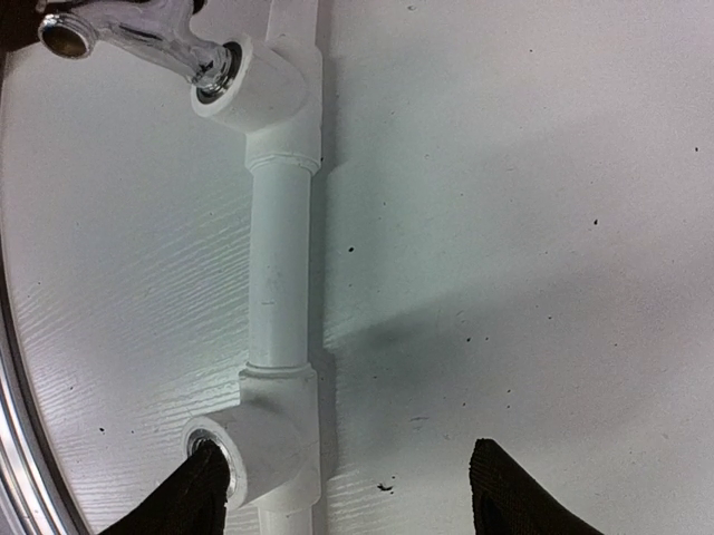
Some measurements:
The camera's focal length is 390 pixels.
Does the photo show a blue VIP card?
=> No
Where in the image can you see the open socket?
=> (259, 451)
